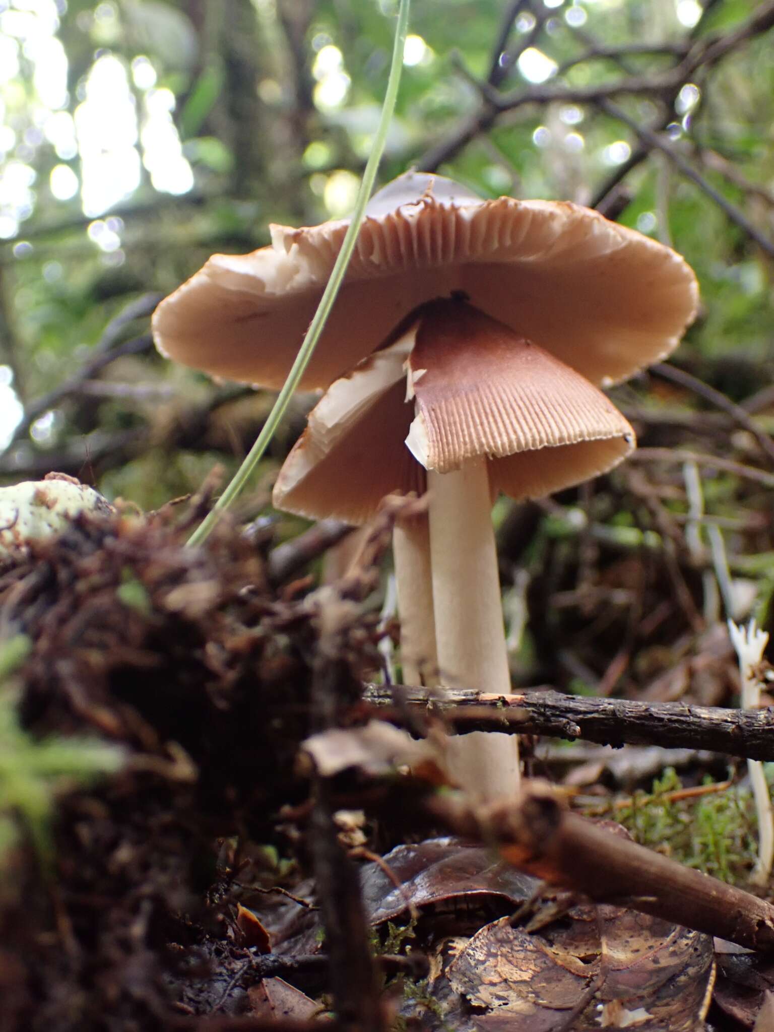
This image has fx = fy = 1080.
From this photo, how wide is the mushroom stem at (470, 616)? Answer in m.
0.010 metres

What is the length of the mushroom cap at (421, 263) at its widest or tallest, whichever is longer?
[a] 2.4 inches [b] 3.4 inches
[b]

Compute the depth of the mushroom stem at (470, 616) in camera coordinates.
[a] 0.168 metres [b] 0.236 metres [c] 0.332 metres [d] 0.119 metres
[a]

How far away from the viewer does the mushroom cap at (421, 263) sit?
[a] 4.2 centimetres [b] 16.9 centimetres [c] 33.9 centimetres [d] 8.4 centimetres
[b]

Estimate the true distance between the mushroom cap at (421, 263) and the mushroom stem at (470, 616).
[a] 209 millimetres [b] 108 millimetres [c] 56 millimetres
[c]

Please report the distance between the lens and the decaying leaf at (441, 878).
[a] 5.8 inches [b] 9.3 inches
[a]

